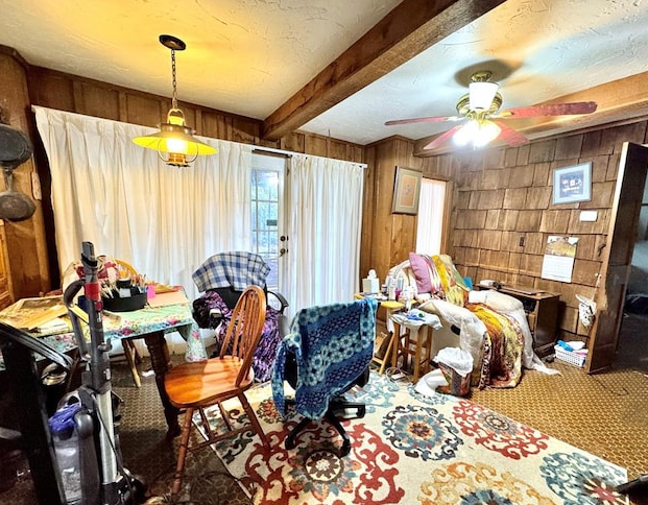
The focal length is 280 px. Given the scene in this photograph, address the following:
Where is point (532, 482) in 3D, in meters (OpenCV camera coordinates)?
(1.09, 1.20, 1.46)

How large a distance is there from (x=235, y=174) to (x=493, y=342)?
2799 mm

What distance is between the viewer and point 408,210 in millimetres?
3589

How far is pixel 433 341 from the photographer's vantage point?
2.54m

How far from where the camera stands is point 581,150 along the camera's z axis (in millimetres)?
2843

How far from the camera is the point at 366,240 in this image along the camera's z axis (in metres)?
3.86

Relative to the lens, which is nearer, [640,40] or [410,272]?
[640,40]

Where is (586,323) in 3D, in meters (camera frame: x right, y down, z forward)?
(2.49, 0.67, 2.64)

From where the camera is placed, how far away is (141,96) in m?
2.34

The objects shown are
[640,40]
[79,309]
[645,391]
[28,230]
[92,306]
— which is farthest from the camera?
[645,391]

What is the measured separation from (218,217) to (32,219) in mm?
1296

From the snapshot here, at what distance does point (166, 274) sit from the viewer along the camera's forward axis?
253cm

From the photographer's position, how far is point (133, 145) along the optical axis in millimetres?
2287

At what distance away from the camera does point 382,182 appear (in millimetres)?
3612

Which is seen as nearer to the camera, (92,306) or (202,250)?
(92,306)

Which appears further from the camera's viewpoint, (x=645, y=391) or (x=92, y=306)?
(x=645, y=391)

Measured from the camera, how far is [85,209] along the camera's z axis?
2.14m

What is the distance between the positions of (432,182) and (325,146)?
1.62 metres

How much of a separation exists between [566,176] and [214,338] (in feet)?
13.4

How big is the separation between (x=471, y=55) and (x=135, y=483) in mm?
2986

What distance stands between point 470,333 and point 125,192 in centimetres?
303

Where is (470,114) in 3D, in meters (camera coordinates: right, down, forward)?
(1.10, -1.04, 2.08)

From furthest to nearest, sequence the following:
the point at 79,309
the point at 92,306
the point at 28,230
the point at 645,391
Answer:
the point at 645,391, the point at 28,230, the point at 79,309, the point at 92,306
